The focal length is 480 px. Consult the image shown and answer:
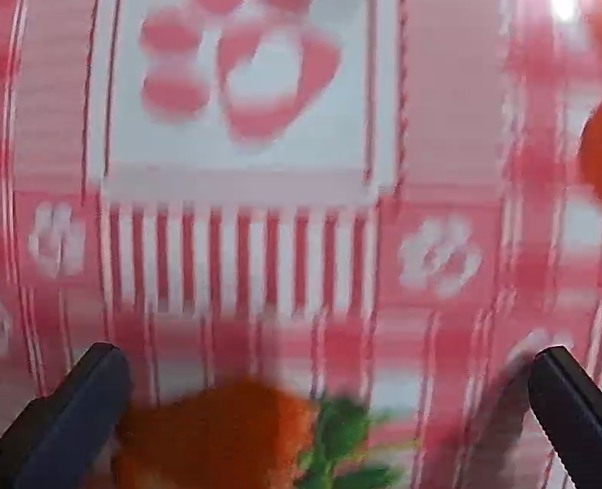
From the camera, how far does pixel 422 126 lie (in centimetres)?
10.8

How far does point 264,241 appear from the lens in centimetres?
11.4

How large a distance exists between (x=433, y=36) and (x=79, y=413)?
11.6cm

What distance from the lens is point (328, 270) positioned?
11.5cm

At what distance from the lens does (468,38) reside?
0.103 meters

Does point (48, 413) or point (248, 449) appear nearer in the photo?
point (48, 413)

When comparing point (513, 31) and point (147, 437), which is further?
point (147, 437)

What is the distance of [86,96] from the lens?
11.2cm

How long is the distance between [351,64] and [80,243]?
83 millimetres

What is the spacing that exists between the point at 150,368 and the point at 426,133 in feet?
0.306

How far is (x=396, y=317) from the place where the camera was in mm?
115

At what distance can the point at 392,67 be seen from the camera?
0.106 metres

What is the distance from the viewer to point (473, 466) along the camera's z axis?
12.0 cm

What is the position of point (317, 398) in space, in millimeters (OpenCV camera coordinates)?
(4, 40, 120)

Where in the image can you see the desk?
(447, 114)

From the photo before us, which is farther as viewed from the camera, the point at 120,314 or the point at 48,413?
the point at 120,314

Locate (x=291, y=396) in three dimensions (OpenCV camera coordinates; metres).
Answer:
(-0.003, 0.039, 0.120)

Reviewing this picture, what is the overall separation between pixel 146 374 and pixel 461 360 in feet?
0.273
